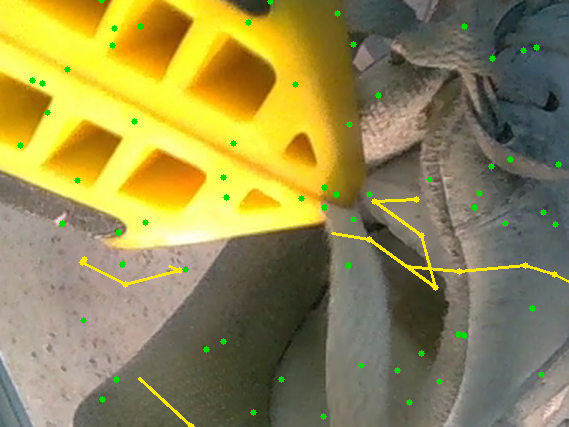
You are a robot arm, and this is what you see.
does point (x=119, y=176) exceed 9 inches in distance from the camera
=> no
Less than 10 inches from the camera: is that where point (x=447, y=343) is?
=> yes
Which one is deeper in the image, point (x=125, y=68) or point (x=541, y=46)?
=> point (x=541, y=46)
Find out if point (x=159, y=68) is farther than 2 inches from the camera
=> yes
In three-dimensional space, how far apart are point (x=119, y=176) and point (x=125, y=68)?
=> 0.7 inches
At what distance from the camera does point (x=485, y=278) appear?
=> 4.6 inches
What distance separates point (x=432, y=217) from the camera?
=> 4.8 inches
